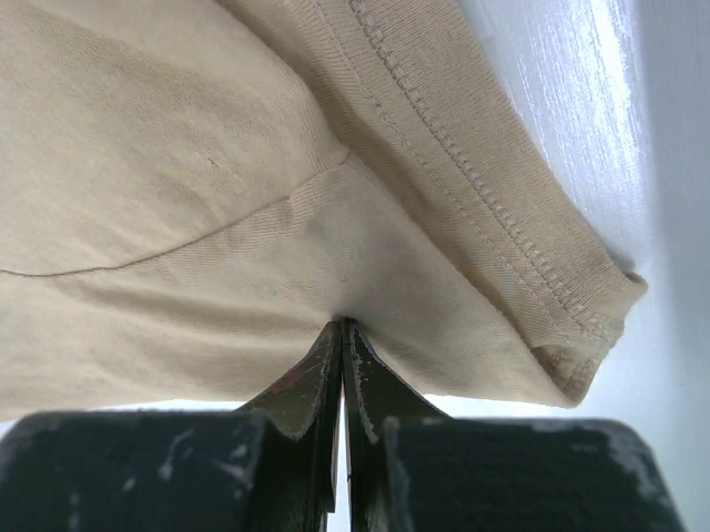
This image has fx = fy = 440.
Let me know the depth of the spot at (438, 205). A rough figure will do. roughly 110 millimeters
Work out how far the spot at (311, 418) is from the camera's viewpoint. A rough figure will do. roughly 70 millimeters
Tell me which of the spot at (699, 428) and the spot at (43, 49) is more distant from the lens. the spot at (699, 428)
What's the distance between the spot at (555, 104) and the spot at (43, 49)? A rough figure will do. roughly 127 millimeters
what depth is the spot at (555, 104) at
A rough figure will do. roughly 91 millimeters
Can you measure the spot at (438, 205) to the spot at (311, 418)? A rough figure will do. roughly 63 millimeters
